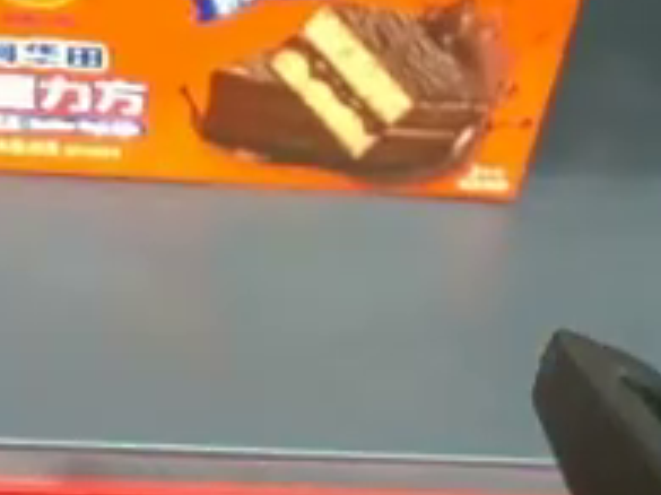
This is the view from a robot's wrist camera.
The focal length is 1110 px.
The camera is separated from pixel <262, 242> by 11.4 in.
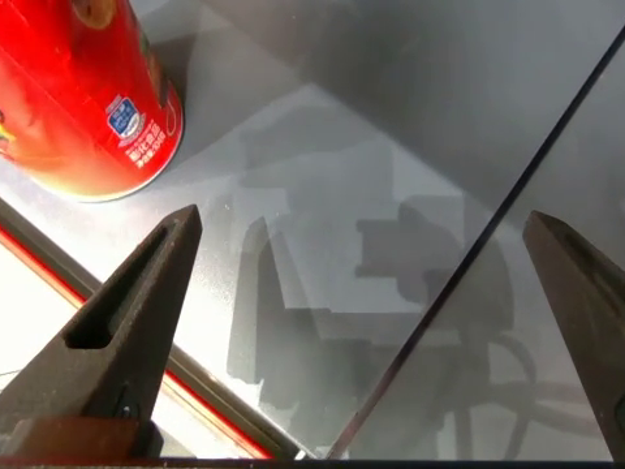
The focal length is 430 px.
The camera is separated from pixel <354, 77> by 7.3 in.
